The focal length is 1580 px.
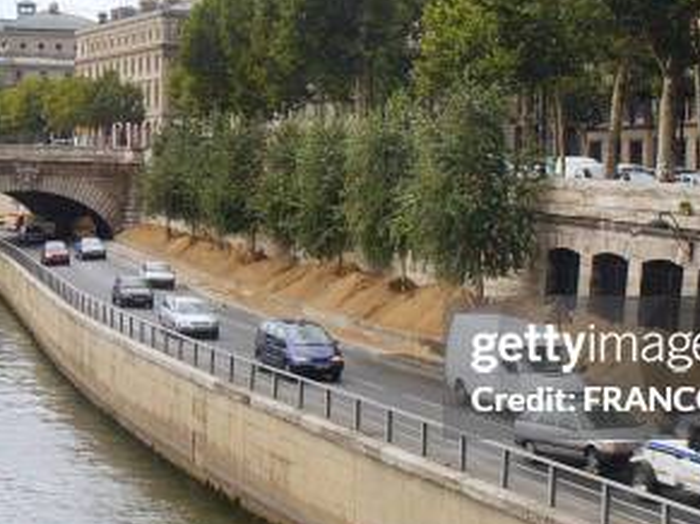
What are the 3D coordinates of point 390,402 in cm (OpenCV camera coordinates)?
(106, 364, 4120)

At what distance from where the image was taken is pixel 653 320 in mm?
44726

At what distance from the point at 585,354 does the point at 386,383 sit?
1082 centimetres

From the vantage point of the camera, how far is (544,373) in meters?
35.5

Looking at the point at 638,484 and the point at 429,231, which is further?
the point at 429,231

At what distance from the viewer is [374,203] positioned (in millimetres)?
61469

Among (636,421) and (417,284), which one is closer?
(636,421)

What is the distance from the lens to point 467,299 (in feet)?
180

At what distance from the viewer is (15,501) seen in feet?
129

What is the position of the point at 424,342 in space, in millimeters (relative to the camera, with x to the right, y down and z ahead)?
(2462, 2659, 52527)

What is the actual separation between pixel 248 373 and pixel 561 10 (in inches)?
1013

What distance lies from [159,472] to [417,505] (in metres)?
14.9

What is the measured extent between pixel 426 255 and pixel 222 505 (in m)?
17.3

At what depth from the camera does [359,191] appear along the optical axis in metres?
62.2

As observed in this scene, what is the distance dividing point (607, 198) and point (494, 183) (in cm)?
513

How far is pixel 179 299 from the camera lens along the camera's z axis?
58.5 m

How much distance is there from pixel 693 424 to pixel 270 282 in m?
45.7

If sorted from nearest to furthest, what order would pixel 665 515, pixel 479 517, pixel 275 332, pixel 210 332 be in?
pixel 665 515 → pixel 479 517 → pixel 275 332 → pixel 210 332

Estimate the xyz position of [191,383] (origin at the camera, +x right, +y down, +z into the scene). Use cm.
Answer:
(-419, 320, 4178)

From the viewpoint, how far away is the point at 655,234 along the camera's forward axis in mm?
45234

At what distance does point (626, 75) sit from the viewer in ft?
211

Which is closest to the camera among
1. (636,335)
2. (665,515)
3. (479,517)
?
(665,515)

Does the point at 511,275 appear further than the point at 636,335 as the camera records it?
Yes
